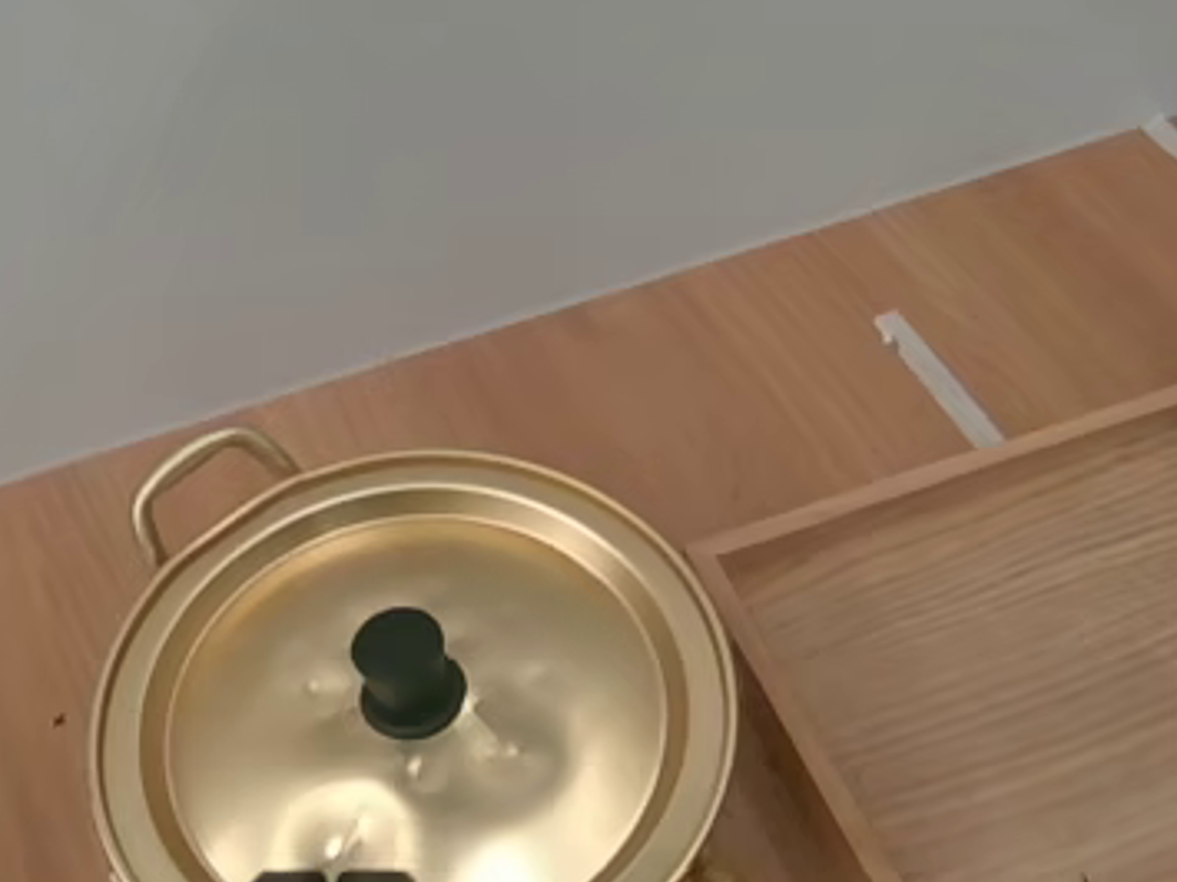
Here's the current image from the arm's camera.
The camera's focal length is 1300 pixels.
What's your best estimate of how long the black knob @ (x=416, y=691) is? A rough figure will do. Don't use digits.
thirty-three millimetres

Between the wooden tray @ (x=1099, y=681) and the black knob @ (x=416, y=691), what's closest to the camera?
the black knob

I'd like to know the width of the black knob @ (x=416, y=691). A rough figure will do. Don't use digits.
twenty-three millimetres

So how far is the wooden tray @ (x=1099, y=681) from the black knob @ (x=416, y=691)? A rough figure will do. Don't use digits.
two hundred twenty-two millimetres

